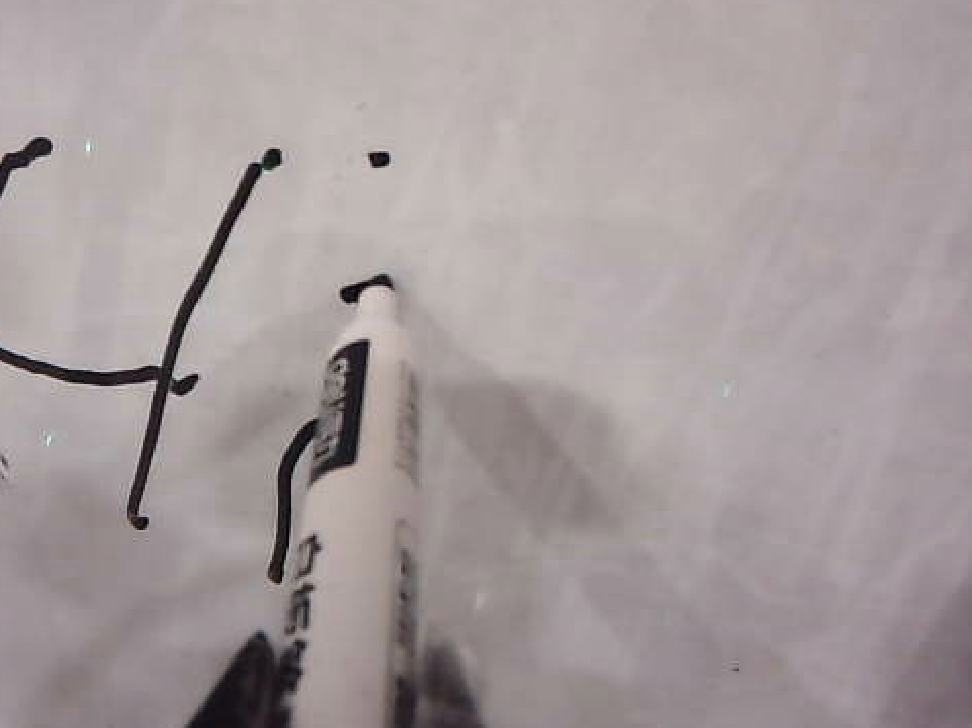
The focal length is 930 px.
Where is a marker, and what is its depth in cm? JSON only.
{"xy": [350, 620], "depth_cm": 9.8}
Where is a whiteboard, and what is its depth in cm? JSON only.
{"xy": [709, 91], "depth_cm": 15.0}
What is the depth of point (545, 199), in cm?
16.0
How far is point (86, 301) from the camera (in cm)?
18.2
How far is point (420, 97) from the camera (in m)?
0.159
